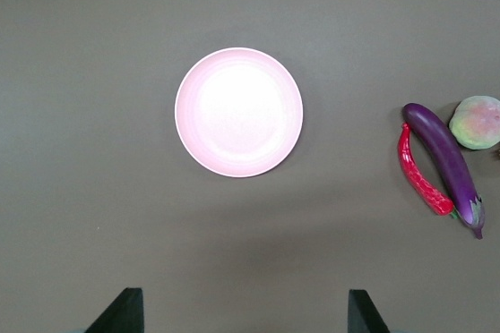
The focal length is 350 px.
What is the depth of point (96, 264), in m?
0.595
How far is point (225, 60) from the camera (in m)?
0.529
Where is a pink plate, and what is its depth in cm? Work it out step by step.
Pixel: (239, 101)
Edges: (238, 47), (238, 176)
Size in pixels = 176 − 47 = 129 px
Physical size ≈ 19.7 cm
Distance = focal length × physical size ÷ size in pixels = 350 × 19.7 ÷ 129 = 53.4 cm
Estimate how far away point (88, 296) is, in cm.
60.3
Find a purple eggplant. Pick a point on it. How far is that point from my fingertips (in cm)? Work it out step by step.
Where the fingertips would meet: at (247, 297), depth ≈ 16.4 cm
Purple eggplant: at (428, 126), depth ≈ 51.6 cm
Forward = object depth − fingertip depth = 51.6 − 16.4 = 35.2 cm
Right of the fingertips ≈ 24.9 cm
Down from the fingertips ≈ -12.1 cm
Distance = √(forward² + right² + down²) = √(35.2² + 24.9² + (-12.1)²) = 44.8 cm
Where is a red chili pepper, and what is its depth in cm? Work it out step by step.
Pixel: (434, 198)
Edges: (400, 138), (443, 215)
Size in pixels = √((443 − 400)² + (215 − 138)²) = 88 px
Physical size ≈ 14.1 cm
Distance = focal length × physical size ÷ size in pixels = 350 × 14.1 ÷ 88 = 56.1 cm
